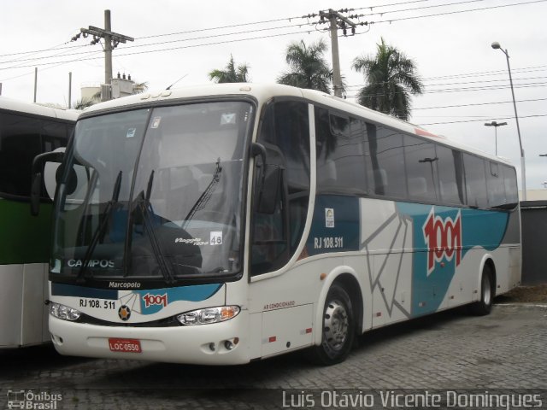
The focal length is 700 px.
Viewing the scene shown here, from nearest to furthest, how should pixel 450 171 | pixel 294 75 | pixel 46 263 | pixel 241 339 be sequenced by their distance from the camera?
pixel 241 339, pixel 46 263, pixel 450 171, pixel 294 75

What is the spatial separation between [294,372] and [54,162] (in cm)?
405

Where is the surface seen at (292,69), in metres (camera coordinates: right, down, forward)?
(1.05, -7.43, 38.56)

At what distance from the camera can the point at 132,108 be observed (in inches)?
307

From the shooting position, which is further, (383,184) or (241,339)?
(383,184)

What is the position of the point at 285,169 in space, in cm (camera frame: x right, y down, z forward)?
(14, -39, 770)

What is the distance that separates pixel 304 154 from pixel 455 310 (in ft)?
27.4

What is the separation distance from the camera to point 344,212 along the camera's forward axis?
8930mm

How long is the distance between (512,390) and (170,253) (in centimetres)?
382

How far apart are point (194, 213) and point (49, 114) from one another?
339 centimetres

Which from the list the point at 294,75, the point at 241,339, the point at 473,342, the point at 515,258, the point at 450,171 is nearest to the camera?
the point at 241,339

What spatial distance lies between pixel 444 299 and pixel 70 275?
7.20 m

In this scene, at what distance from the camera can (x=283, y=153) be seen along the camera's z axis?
25.3ft

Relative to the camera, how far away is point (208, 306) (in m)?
6.66

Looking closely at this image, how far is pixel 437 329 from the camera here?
12.5m

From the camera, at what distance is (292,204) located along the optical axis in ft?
25.4

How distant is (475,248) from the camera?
13.9 m

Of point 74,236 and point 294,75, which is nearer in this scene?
point 74,236

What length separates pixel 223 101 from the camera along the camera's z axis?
24.2ft

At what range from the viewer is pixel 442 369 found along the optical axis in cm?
848

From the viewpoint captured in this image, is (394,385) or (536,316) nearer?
(394,385)

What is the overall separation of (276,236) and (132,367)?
292 centimetres

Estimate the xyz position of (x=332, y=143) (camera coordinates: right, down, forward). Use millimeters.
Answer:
(753, -786, 8914)
